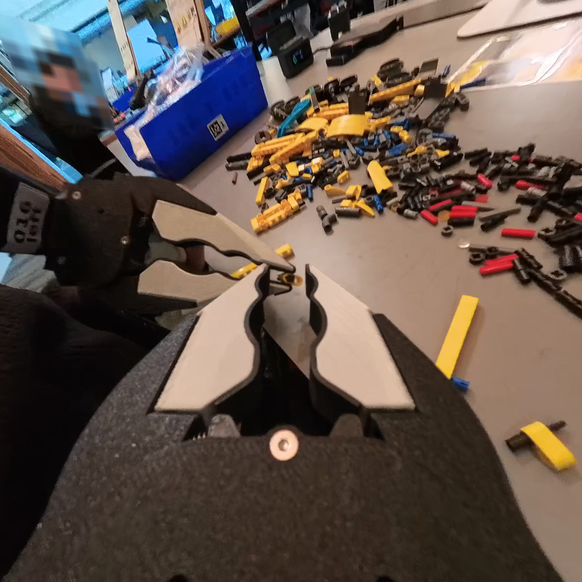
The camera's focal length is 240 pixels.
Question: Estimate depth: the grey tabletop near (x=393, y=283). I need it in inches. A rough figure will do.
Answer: 7

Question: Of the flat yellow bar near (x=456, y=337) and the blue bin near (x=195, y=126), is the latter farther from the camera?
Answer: Yes

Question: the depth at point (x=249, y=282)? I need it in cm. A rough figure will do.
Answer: 11

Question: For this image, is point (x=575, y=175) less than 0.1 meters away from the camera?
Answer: No

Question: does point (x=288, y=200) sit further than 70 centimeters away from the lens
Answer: No

